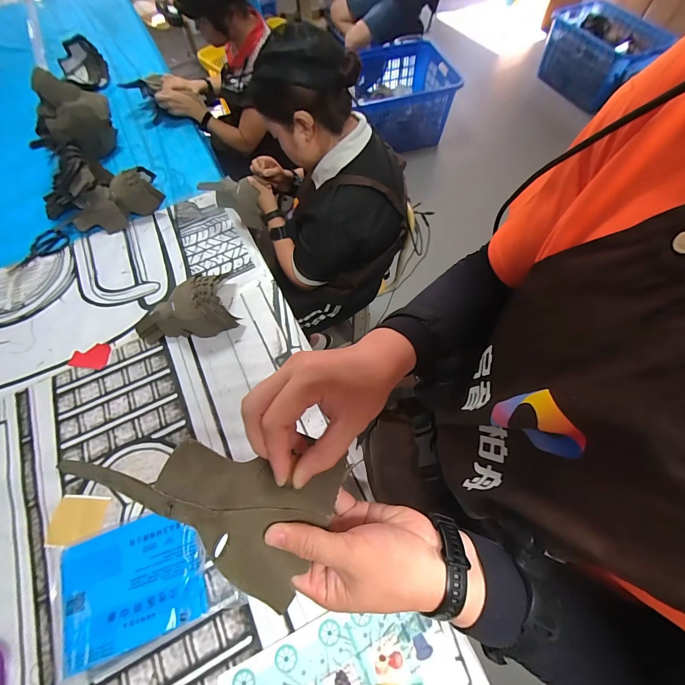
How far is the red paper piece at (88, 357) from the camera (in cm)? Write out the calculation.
Endpoints: (69, 359), (109, 359)
Actual size: about 10.8 cm
Size in pixels = 109 - 69 = 40 px
Focal length: about 330 px
Distance from the camera = focal length * actual size / size in pixels = 330 * 10.8 / 40 = 89.1 cm
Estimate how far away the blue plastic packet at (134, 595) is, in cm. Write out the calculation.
Endpoints: (62, 618), (203, 556)
Actual size: about 30.6 cm
Size in pixels = sqrt((203 - 62)^2 + (618 - 556)^2) = 154 px
Distance from the camera = focal length * actual size / size in pixels = 330 * 30.6 / 154 = 65.6 cm
